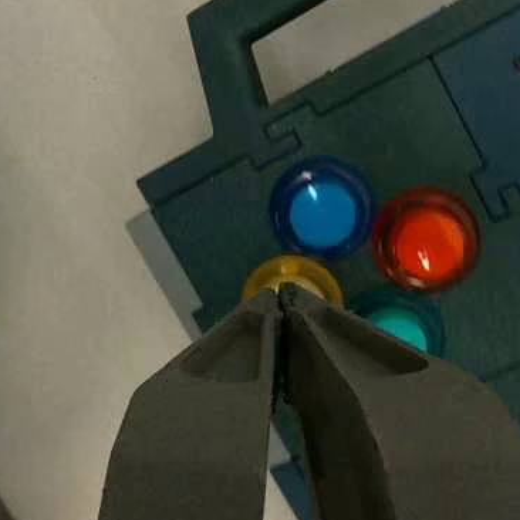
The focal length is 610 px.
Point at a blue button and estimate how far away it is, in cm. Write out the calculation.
Position in the image: (323, 213)
Opposite edges: (270, 201), (371, 214)
Apparent size = sqrt((371 - 270)**2 + (214 - 201)**2) = 102 px
Actual size ~ 3.2 cm
Depth = focal length * actual size / apparent size = 610 * 3.2 / 102 = 19.1 cm
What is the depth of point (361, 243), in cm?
19.3
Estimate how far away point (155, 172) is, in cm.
20.2
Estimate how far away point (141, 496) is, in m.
0.07
